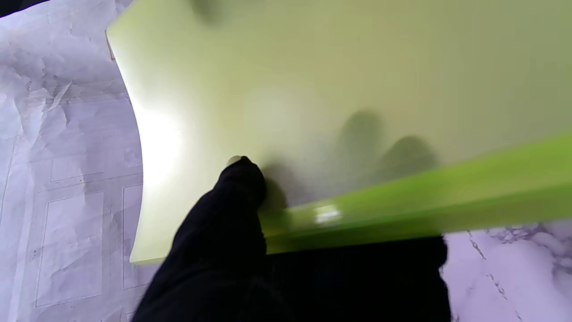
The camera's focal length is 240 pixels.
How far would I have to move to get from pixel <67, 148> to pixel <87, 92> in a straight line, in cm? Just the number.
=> 17.4
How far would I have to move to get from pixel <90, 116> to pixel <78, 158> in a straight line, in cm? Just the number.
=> 12.4
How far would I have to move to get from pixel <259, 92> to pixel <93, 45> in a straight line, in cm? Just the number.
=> 85.4
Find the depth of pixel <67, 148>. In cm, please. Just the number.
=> 59.7
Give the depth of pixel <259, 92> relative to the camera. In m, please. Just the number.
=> 0.140
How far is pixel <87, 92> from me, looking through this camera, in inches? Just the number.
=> 26.2
